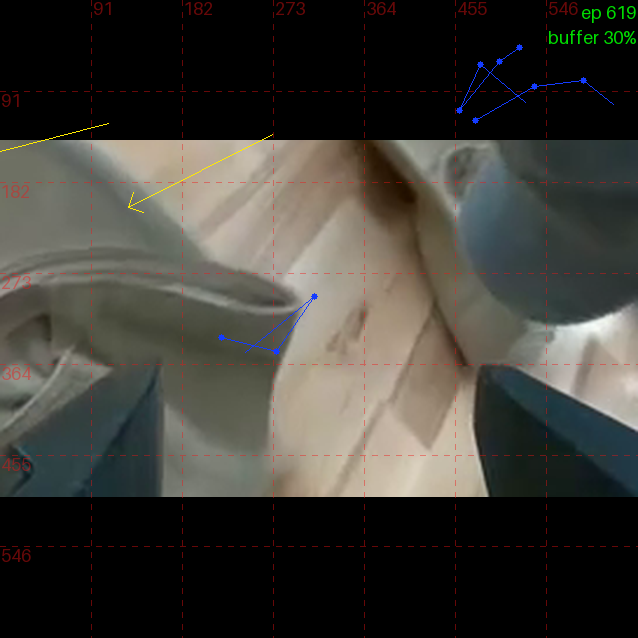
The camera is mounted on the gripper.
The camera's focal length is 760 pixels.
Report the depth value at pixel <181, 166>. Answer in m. 0.409
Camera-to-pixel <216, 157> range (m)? 0.428
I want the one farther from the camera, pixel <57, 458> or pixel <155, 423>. pixel <155, 423>
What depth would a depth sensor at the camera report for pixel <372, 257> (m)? 0.487
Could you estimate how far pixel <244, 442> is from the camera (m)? 0.352
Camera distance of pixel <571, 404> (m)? 0.094
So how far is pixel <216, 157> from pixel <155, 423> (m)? 0.353
